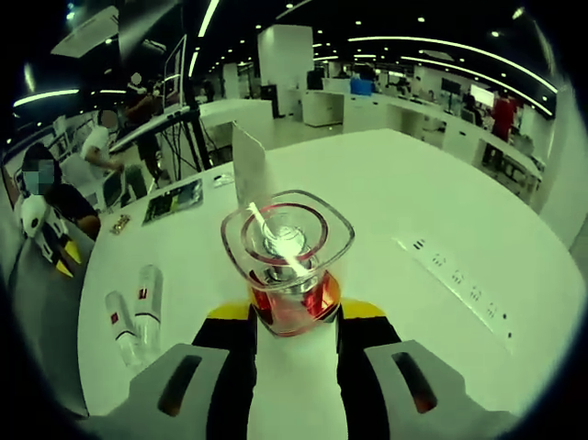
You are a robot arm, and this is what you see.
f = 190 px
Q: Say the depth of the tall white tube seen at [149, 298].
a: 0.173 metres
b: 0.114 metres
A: a
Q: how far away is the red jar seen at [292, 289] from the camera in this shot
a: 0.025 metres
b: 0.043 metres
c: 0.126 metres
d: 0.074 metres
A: d
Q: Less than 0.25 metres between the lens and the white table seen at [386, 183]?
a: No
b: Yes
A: a
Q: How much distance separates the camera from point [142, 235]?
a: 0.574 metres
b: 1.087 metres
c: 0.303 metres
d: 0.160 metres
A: c
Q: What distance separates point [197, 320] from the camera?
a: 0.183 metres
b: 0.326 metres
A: a
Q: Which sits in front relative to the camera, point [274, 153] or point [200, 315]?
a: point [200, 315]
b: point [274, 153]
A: a
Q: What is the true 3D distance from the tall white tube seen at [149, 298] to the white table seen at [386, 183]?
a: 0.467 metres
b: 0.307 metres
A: a
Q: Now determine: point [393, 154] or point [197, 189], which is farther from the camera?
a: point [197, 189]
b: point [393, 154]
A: b
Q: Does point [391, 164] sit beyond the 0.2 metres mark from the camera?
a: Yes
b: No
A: a
